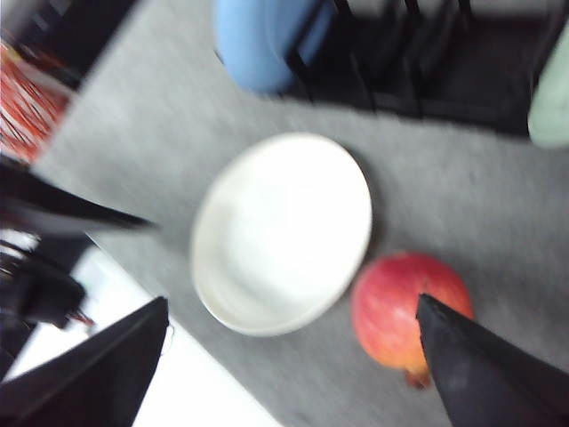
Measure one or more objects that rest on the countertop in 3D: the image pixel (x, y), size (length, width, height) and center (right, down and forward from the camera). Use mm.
1. white oval bowl: [284, 230], [200, 193, 23], [-7, 17, 399] mm

